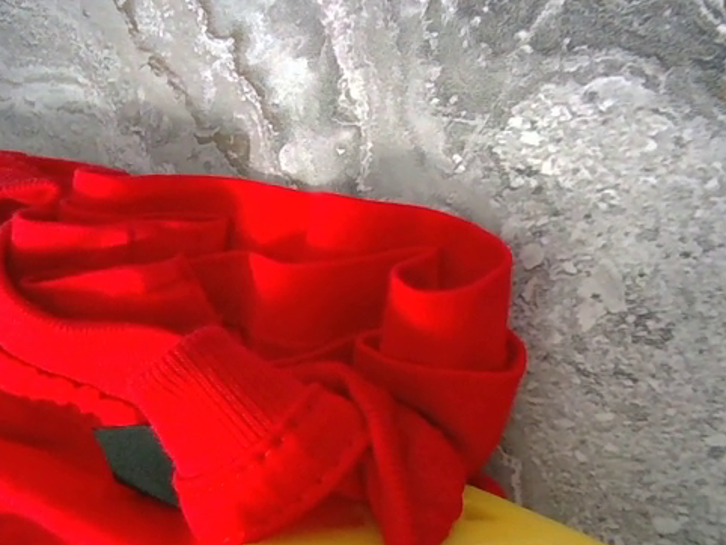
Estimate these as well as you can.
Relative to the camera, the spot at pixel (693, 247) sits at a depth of 82 mm.
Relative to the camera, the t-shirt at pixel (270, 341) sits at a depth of 99 mm.
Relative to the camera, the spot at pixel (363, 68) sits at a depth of 109 mm.
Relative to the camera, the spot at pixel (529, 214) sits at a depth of 94 mm.
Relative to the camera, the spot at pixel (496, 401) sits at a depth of 81 mm.
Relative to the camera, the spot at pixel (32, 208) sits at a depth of 108 mm.
